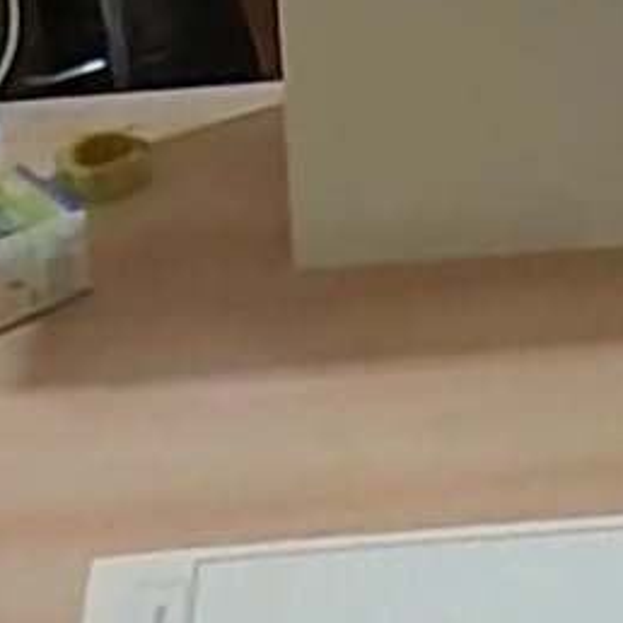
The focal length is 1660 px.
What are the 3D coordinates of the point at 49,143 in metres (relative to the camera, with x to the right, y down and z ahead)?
(-0.198, -0.127, 1.257)

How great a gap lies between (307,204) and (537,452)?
10.77 inches

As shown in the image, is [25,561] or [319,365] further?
[319,365]

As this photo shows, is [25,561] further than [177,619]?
Yes

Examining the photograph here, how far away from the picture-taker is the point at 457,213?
3.348ft

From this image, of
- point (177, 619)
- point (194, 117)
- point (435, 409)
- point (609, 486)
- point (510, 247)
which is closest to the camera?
point (177, 619)

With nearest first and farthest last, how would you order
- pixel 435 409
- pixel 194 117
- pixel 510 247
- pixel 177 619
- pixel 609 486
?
pixel 177 619, pixel 609 486, pixel 435 409, pixel 510 247, pixel 194 117

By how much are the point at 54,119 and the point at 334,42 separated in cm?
35.0

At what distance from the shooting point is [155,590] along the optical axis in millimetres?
478

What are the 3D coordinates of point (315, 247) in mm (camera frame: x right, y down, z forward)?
(2, -41, 1063)

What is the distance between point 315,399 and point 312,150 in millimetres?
169

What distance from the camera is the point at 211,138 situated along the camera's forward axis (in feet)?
4.02

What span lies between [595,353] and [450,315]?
92mm

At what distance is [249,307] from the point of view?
3.379 feet

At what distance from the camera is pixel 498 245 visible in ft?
3.37

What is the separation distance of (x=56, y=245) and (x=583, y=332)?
330 mm

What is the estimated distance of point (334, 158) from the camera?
1.03 meters

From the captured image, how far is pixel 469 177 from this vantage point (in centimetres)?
100.6

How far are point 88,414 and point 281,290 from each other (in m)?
0.15

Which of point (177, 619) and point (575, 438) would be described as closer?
point (177, 619)

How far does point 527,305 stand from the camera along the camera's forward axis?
1.02 meters

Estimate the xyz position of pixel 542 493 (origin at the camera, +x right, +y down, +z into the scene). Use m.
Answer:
(0.110, 0.087, 0.798)

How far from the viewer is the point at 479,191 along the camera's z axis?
100.7cm
